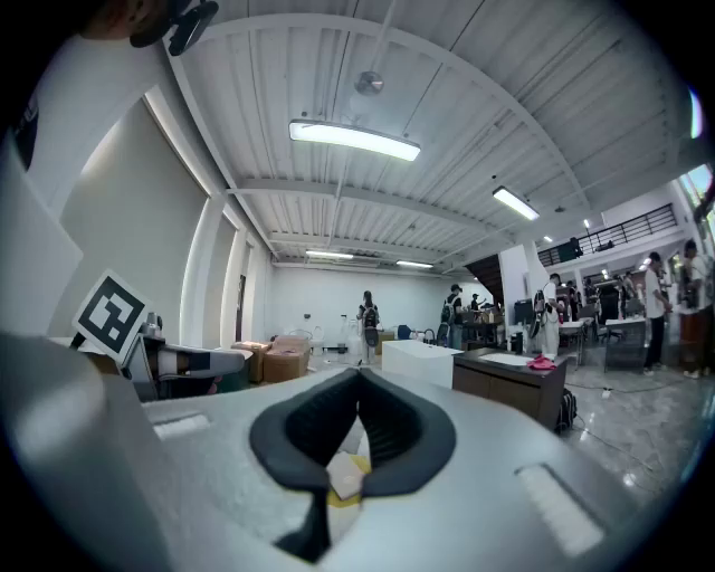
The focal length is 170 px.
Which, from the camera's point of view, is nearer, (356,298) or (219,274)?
(219,274)

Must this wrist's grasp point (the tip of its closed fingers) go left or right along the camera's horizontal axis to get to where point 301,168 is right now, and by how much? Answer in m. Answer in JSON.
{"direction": "left", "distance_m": 0.744}

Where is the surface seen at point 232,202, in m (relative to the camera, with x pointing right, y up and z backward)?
(-1.969, 1.338, -2.143)

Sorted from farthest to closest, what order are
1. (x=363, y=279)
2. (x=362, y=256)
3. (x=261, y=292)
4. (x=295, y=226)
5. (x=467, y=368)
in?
(x=363, y=279) > (x=362, y=256) > (x=261, y=292) > (x=295, y=226) > (x=467, y=368)

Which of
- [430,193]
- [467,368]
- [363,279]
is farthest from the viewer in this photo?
[363,279]

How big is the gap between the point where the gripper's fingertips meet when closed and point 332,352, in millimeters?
5083

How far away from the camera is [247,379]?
1.809 m

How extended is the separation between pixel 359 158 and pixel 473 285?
6008 mm

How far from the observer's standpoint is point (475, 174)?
1.778 metres

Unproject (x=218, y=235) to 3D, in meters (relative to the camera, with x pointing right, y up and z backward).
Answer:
(-2.227, 0.838, -2.186)

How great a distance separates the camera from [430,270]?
17.279ft

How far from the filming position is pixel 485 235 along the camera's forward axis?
3143 millimetres

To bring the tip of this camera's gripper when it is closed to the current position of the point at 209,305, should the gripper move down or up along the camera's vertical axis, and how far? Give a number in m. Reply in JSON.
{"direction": "down", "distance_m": 0.221}

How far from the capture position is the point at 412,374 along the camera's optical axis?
2112mm

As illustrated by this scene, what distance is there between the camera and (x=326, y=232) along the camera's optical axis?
12.273ft

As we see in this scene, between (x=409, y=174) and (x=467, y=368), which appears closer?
(x=467, y=368)

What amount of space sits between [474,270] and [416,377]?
177.91 inches

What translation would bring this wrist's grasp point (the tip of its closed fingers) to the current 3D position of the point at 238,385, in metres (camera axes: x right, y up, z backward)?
(-1.250, -0.984, -1.307)

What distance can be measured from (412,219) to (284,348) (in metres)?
3.368

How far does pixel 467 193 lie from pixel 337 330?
4.616m

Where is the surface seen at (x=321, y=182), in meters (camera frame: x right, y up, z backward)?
(-0.529, 1.510, -2.177)

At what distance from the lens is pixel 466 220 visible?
2.726m

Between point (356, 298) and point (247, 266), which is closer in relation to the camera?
point (247, 266)

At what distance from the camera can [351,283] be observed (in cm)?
531.7

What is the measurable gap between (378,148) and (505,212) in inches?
110.63

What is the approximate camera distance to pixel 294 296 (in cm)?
489.4

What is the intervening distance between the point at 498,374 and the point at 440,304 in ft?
17.581
